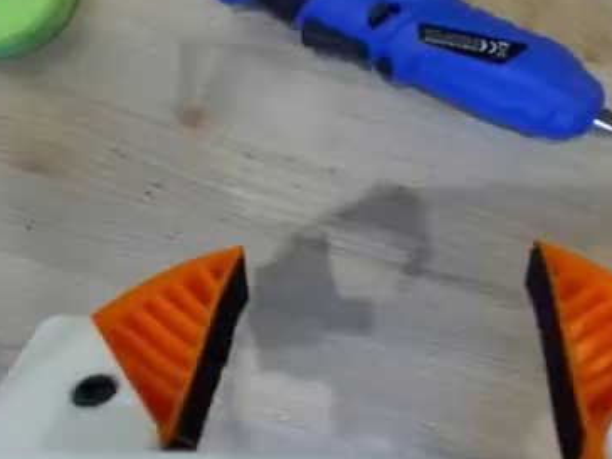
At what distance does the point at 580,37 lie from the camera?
320 mm

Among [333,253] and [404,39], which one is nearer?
[404,39]

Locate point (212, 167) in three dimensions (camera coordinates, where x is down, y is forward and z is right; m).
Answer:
(-0.034, 0.340, -0.050)

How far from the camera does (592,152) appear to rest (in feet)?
1.045

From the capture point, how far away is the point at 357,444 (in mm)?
331

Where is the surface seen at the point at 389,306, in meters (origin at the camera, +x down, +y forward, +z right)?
(0.042, 0.329, 0.045)

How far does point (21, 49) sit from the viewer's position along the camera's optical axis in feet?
1.130

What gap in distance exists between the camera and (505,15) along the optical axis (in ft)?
1.063

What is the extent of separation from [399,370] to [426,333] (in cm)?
2.5

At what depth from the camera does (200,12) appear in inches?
13.43

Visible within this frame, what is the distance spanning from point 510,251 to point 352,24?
0.144m

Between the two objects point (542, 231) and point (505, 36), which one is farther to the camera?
point (542, 231)

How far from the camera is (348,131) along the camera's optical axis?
1.090 feet

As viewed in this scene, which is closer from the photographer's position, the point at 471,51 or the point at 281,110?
the point at 471,51

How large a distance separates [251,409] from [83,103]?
0.190 metres

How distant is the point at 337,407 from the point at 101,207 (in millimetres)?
167

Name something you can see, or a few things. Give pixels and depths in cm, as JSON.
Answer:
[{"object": "screwdriver", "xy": [399, 37], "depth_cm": 29.0}]

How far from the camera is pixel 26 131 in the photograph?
0.350m
